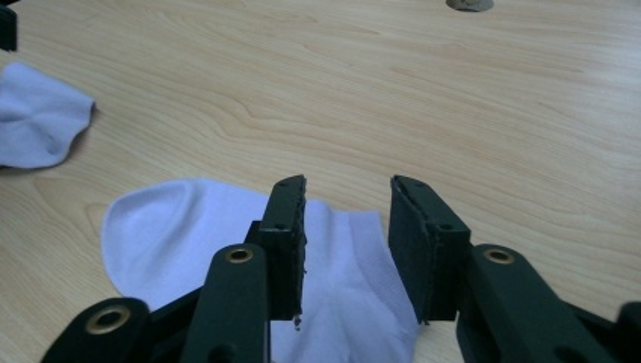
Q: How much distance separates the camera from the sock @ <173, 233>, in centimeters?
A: 18.5
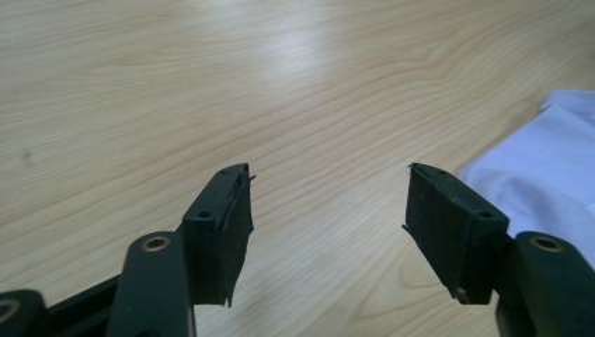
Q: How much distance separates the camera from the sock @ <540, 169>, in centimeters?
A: 19.0
